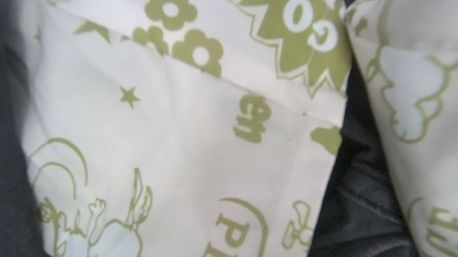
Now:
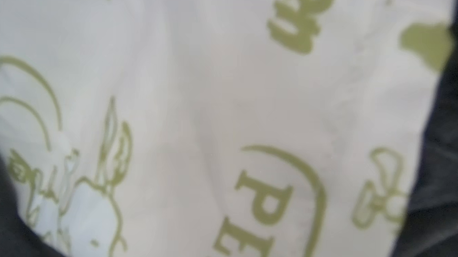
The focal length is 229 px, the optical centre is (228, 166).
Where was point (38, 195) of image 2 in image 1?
[63, 232]
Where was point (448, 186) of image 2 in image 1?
[358, 226]
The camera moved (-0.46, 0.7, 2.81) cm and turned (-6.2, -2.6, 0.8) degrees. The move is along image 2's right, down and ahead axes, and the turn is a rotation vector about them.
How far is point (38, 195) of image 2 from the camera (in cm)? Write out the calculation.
In image 1: (63, 232)
Lens distortion: small, but non-square pixels can throw off triangulation
Depth by eye ~ 6.7 cm
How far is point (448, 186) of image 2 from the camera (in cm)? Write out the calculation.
In image 1: (358, 226)
Lens distortion: small
Corrected for the turn = (358, 226) rotated by (6.2, 2.6, -0.8) degrees = (370, 200)
Parallax in x = 370 - 448 = -78 px
Pixels from centre = 370 - 228 = 142 px
Depth = (focal length * move right - pixels from centre * move ahead) / parallax = (229 * (-0.46) - 142 * 2.81) / (-78) = (-105.34 - 399.02) / (-78) = -504.36 / (-78) = 6.5 cm
